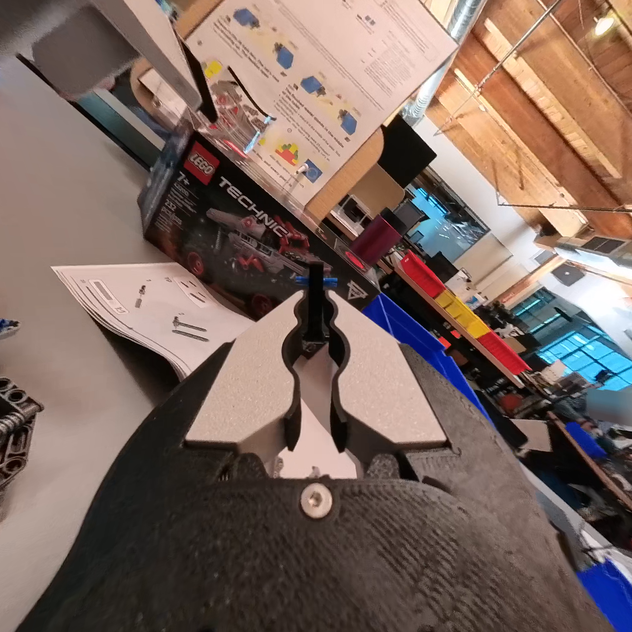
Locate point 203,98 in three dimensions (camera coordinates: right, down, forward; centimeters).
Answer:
(-5.6, -10.7, 13.1)

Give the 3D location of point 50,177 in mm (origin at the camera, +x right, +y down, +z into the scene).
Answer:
(-289, -150, 288)

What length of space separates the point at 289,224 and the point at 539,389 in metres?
5.431

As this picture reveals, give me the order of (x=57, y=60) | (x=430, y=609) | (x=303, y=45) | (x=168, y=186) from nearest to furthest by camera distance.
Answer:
(x=430, y=609) < (x=57, y=60) < (x=168, y=186) < (x=303, y=45)

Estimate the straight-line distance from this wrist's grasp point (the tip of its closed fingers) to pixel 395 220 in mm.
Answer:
361

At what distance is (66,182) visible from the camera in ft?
0.978

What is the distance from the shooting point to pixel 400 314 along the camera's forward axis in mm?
533

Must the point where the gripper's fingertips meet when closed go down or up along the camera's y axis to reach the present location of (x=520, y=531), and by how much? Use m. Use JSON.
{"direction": "down", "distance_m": 0.054}

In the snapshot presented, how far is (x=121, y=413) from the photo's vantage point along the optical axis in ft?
0.598

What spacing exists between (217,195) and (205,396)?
0.276 metres

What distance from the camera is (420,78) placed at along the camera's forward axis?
432mm

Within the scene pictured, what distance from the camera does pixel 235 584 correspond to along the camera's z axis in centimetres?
4.0

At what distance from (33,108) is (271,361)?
0.533 m

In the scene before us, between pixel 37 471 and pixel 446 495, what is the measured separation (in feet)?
0.653

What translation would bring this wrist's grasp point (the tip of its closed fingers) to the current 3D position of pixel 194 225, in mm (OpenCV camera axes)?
(-142, -90, 155)

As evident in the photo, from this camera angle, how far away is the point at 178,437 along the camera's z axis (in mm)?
64

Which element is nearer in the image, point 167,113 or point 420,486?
point 420,486

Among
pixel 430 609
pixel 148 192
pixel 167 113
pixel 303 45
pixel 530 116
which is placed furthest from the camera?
pixel 530 116

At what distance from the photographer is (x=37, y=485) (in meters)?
0.136

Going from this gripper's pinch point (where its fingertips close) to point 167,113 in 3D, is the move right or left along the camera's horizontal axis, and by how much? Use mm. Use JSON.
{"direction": "left", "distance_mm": 202}

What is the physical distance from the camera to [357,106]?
41.0cm

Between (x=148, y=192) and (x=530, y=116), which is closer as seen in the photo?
(x=148, y=192)

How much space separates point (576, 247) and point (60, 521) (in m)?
6.523

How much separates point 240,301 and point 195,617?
0.326 m

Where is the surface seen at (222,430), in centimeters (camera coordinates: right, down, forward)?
(-2.3, 2.8, 6.6)

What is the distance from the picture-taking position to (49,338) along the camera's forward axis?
185 millimetres

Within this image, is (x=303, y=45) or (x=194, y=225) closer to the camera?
(x=194, y=225)
